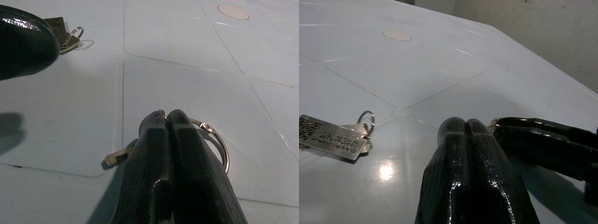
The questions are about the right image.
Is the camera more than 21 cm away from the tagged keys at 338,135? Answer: nope
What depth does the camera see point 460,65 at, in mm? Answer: about 291 mm
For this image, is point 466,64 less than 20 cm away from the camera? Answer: nope
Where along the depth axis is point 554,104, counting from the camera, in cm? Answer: about 26.7 cm
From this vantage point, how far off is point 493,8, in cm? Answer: about 87.8 cm
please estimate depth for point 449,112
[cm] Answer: about 17.8 cm
